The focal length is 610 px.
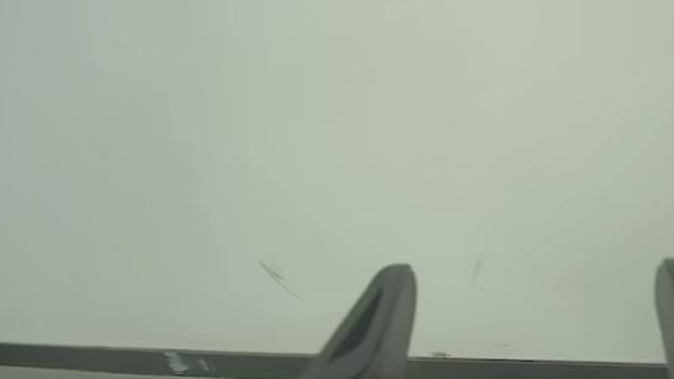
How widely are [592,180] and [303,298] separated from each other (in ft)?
1.290

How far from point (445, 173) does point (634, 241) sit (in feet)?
0.692

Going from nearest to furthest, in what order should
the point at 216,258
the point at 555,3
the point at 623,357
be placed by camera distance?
1. the point at 555,3
2. the point at 623,357
3. the point at 216,258

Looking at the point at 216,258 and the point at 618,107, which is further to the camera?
the point at 216,258

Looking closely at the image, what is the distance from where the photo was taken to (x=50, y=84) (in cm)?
76.6

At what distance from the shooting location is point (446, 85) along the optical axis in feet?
1.905

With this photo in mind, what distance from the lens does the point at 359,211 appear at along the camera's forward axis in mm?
688

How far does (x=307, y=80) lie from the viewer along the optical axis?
25.13 inches

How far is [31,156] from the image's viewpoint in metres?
0.831

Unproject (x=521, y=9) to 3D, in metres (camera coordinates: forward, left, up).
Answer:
(0.522, -0.161, 0.160)

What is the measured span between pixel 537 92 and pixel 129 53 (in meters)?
0.422

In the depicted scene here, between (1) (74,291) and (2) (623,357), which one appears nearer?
(2) (623,357)

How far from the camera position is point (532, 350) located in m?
0.686

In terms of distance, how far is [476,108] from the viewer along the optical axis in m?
0.578

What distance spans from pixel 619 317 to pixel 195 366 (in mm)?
603

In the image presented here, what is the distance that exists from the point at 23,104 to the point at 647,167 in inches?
27.23

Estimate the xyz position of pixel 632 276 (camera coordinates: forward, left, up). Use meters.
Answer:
(0.588, -0.314, -0.091)

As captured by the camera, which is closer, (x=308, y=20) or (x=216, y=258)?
(x=308, y=20)

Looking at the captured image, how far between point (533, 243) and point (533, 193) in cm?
6.1

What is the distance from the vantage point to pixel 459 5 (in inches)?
21.37

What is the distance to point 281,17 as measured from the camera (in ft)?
2.032

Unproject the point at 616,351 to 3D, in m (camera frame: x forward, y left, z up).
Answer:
(0.641, -0.326, -0.190)

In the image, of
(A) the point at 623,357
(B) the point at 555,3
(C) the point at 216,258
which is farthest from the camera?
(C) the point at 216,258
